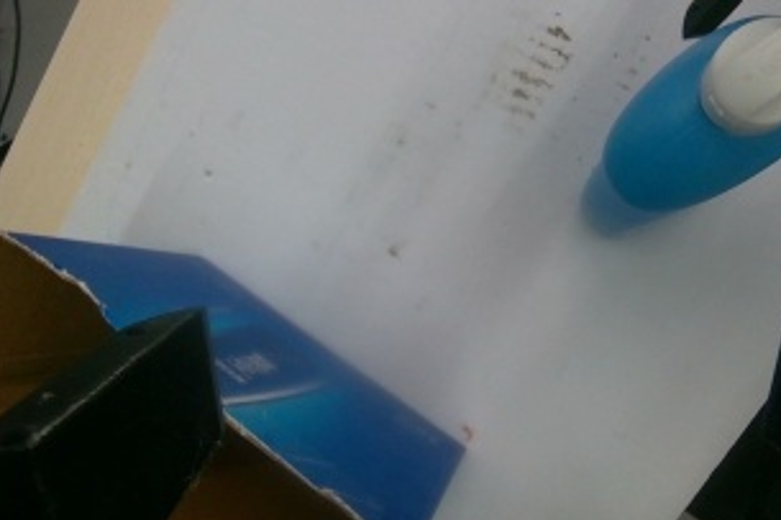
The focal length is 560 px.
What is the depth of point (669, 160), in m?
0.216
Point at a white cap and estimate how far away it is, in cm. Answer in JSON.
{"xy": [769, 62], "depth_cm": 16.8}
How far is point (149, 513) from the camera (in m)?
0.075
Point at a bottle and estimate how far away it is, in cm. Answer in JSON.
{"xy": [731, 106], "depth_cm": 17.9}
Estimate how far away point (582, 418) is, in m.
0.374
